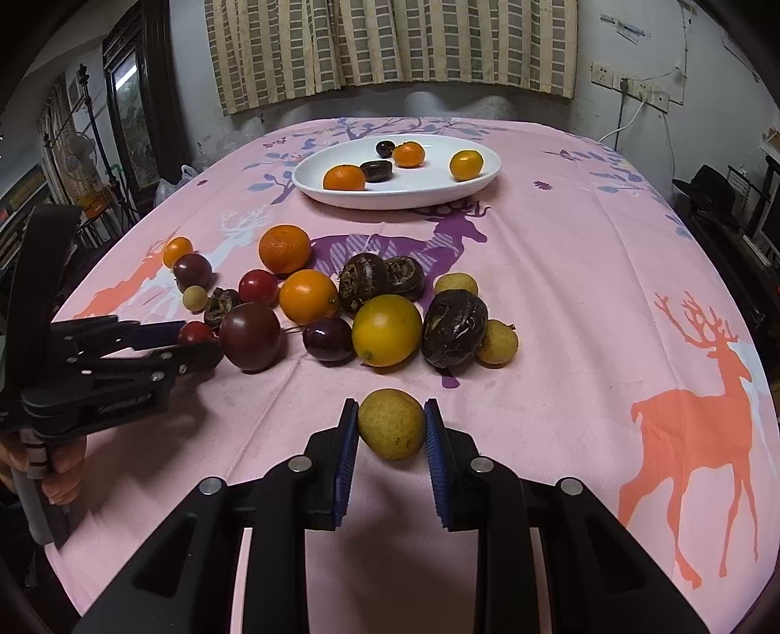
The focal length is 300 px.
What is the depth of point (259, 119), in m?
1.031
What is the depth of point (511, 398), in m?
0.148
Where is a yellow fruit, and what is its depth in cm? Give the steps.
Position in the image: (388, 324)
Edges: (387, 294), (387, 366)
Size in the image = 366 - 294 = 72 px
Real size ≈ 3.8 cm
Depth = focal length · real size / size in the image = 300 · 3.8 / 72 = 15.8 cm
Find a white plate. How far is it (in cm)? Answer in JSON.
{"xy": [442, 190], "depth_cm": 24.5}
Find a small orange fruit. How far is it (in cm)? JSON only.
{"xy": [285, 245], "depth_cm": 21.7}
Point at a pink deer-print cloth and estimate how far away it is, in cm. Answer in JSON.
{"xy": [634, 388], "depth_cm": 13.4}
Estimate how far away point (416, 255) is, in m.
0.235
